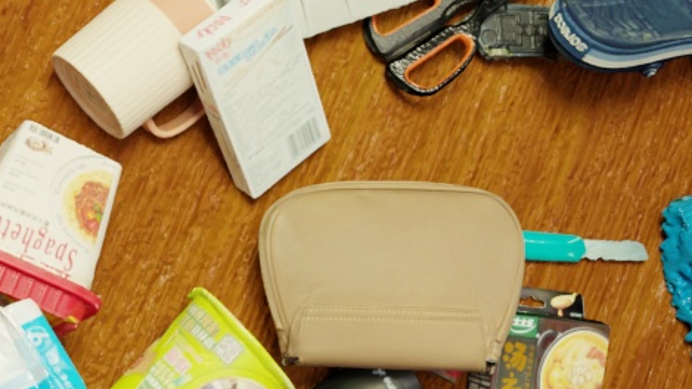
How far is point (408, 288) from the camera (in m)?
1.004
